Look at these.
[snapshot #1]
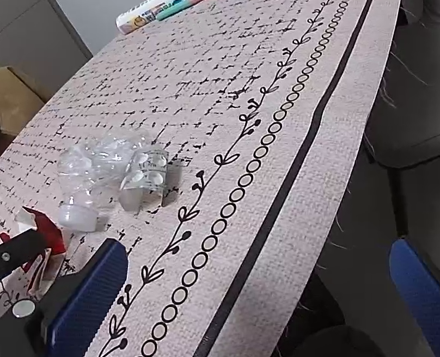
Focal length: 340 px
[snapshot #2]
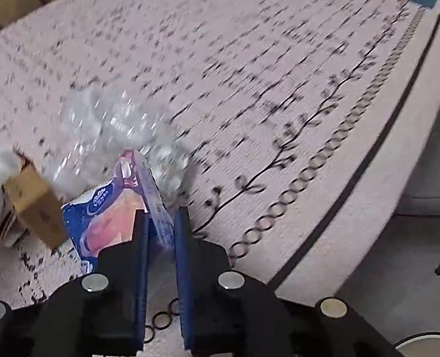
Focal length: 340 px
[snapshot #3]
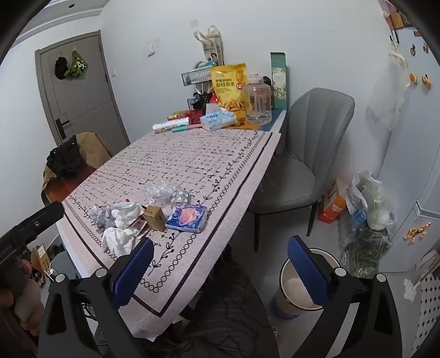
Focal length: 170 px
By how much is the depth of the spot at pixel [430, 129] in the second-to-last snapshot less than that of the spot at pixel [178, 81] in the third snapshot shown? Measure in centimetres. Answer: 89.9cm
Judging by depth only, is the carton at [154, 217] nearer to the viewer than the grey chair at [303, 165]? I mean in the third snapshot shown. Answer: yes
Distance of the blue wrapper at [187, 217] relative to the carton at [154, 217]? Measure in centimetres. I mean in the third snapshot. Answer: 6.3cm
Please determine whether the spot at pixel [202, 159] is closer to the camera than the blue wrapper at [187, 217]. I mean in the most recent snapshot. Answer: no
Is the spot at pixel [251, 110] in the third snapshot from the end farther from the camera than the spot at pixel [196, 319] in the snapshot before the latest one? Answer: yes
